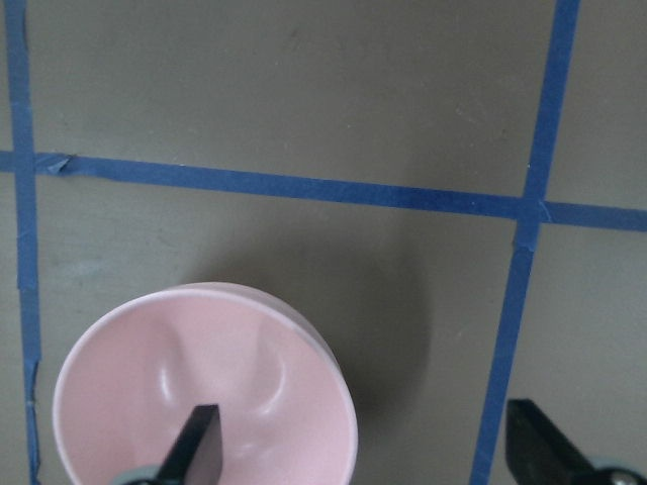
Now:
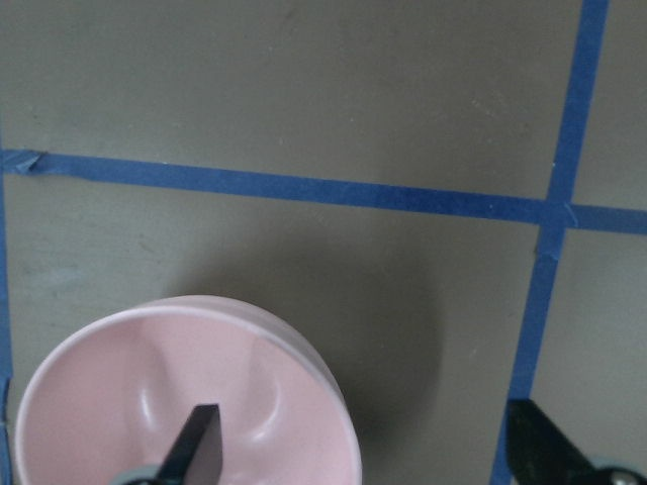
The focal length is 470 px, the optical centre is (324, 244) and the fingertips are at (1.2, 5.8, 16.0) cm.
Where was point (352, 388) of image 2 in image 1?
[349, 366]
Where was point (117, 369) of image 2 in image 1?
[139, 350]
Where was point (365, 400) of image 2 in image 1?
[361, 377]
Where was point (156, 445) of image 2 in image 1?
[173, 419]
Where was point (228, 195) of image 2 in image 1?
[239, 194]
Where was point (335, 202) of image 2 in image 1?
[334, 200]
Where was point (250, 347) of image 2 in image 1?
[258, 329]
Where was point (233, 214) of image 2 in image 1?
[242, 211]
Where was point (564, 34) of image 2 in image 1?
[537, 51]
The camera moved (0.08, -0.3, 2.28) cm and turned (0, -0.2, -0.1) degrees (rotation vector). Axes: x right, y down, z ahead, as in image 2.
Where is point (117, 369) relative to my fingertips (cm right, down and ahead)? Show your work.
Same point in image 1: (139, 350)
Lens distortion: small
With the camera's turn undone = (139, 350) rotated by (0, 0.2, 0.1) degrees = (141, 350)
Disparity in x = 141 - 117 = 24 px
Pixels from centre = 141 - 324 = -183 px
Depth = (focal length * move right - pixels from centre * move ahead) / disparity = (470 * 0.08 - (-183) * 2.28) / 24 = (37.6 - (-417.24)) / 24 = 454.84 / 24 = 19.0 cm
Right of the camera = (x - centre x) * depth / focal length = (117 - 324) * 19.0 / 470 = -8.4 cm
Down from the camera = (y - centre y) * depth / focal length = (369 - 244) * 19.0 / 470 = 5.1 cm
Offset = (right, down, depth) - fingertips = (-8.4, 5.1, 19.0) - (1.2, 5.8, 16.0) = (-9.6, -0.7, 3.0) cm
Between the fingers? no
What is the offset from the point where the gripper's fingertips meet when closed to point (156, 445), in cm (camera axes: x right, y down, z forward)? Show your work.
Same point in image 1: (173, 419)
Lens distortion: small
With the camera's turn undone = (173, 419) rotated by (0, 0.2, 0.1) degrees = (175, 419)
Disparity in y = 419 - 445 = -26 px
Pixels from centre = 419 - 244 = 175 px
Depth = (focal length * move down - pixels from centre * move ahead) / disparity = (470 * (-0.3) - 175 * 2.28) / (-26) = (-141 - 399) / (-26) = -540 / (-26) = 20.8 cm
Right of the camera = (x - centre x) * depth / focal length = (156 - 324) * 20.8 / 470 = -7.4 cm
Down from the camera = (y - centre y) * depth / focal length = (445 - 244) * 20.8 / 470 = 8.9 cm
Offset = (right, down, depth) - fingertips = (-7.4, 8.9, 20.8) - (1.2, 5.8, 16.0) = (-8.6, 3.1, 4.8) cm
Between the fingers? no
